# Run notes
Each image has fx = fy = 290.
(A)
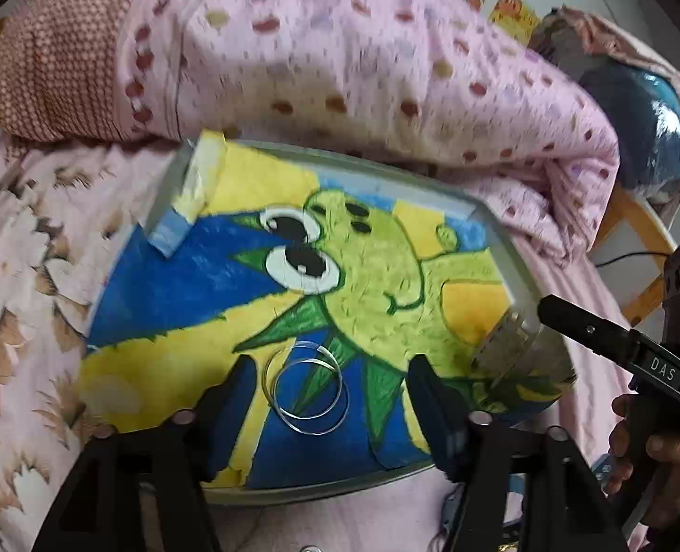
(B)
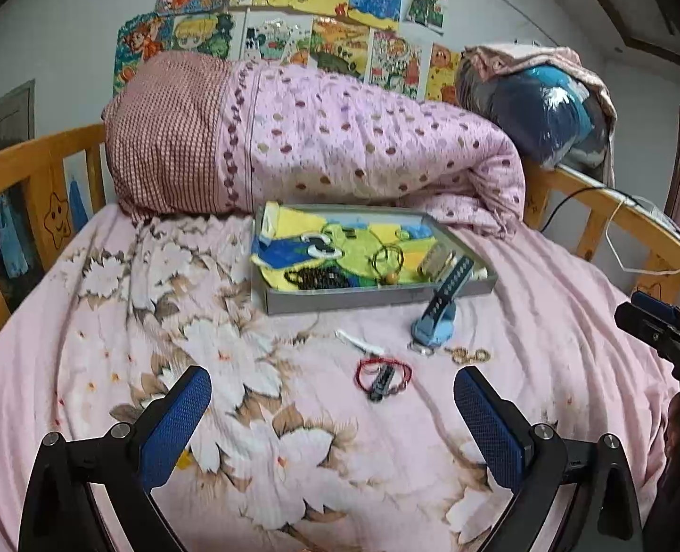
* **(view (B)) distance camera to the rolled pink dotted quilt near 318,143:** 463 millimeters.
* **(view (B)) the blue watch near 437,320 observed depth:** 291 millimeters.
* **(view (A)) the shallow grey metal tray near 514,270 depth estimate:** 291 millimeters.
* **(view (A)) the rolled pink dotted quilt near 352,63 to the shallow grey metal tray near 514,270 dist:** 271 millimeters.
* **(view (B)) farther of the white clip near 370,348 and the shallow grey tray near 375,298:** The shallow grey tray.
